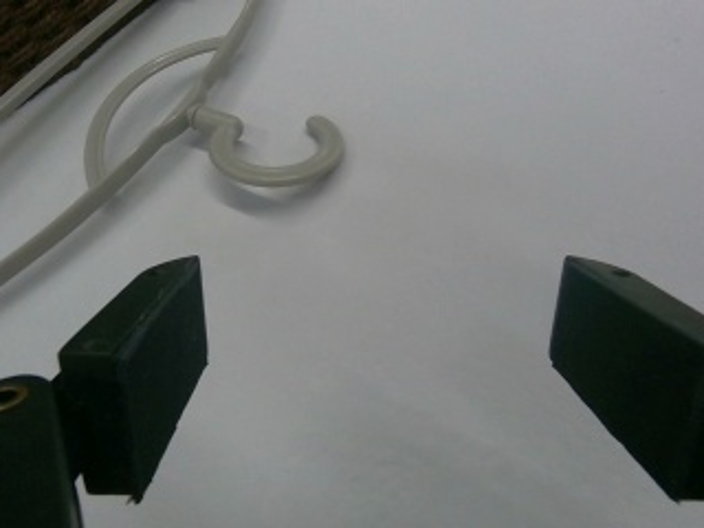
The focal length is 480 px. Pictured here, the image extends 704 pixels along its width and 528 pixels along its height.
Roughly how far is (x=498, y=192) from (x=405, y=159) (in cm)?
4.7

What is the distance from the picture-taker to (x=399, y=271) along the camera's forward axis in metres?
0.206

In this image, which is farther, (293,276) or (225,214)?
(225,214)

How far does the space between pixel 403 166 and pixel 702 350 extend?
177 millimetres

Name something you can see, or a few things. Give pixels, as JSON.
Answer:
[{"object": "hanger", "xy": [34, 221]}]

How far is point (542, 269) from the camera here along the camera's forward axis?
199 millimetres

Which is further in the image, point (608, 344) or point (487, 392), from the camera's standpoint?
point (487, 392)

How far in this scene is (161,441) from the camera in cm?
7.7

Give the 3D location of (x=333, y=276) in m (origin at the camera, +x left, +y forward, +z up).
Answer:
(0.008, 0.208, -0.005)

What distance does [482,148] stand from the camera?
0.233 meters

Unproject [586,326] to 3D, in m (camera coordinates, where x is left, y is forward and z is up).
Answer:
(-0.044, 0.092, -0.012)

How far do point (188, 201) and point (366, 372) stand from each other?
0.127 metres

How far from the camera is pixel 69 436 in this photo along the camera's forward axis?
6.6 cm

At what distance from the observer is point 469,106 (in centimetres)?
24.7

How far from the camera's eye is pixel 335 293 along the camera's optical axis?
0.204m

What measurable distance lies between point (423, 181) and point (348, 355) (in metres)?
0.091

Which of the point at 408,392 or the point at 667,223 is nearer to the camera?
the point at 408,392

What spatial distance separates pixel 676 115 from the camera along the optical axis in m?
0.230
